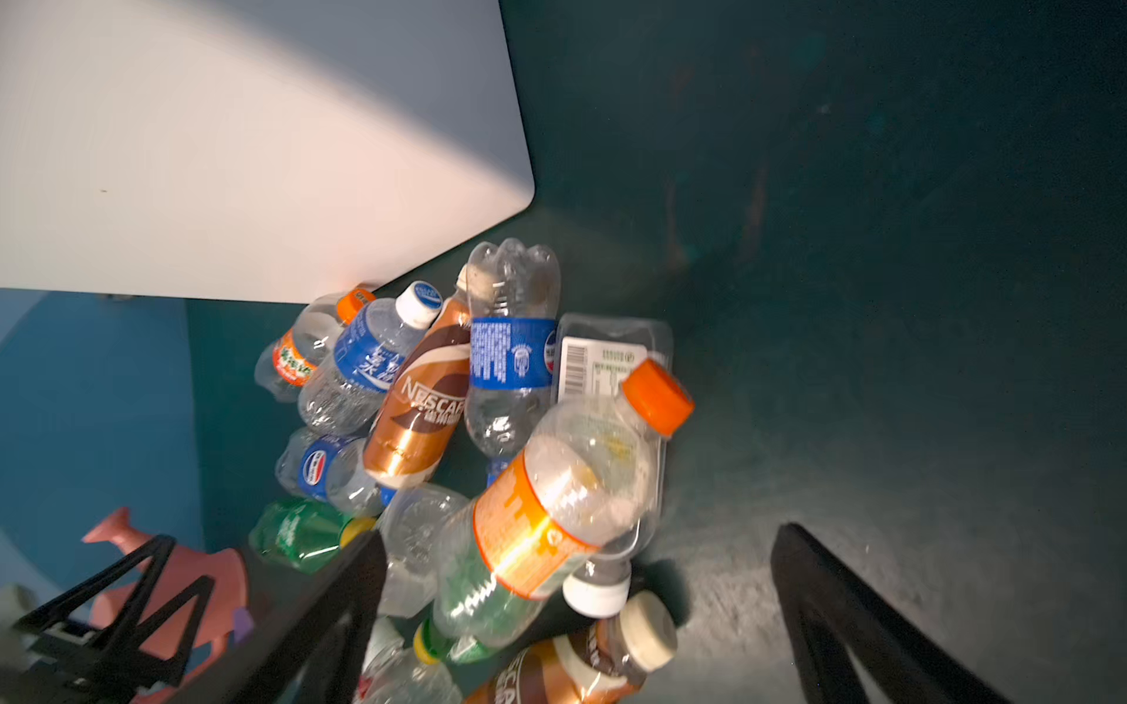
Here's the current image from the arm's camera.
1. If this photo were flipped horizontally, which side of the orange cap seen at (655, 394) would the white cap seen at (420, 301) appear on, right or left?
Right.
2. In the camera's view, which way would the orange cap seen at (655, 394) need to slide to line up with the blue-capped bottle seen at (342, 394): left or right?
Left.
3. If a grayscale depth render shows close things white and distant things black, which would be blacker, the blue-capped bottle seen at (342, 394) or the orange cap seen at (655, 394)?
The blue-capped bottle.
4. If a flash went off at the camera, which object would its light reach first, the white cap seen at (420, 301) or the orange cap seen at (655, 394)?
The orange cap.
5. After exchanging the two side halves of this picture, would the right half contain the blue-capped bottle seen at (342, 394)?
Yes.
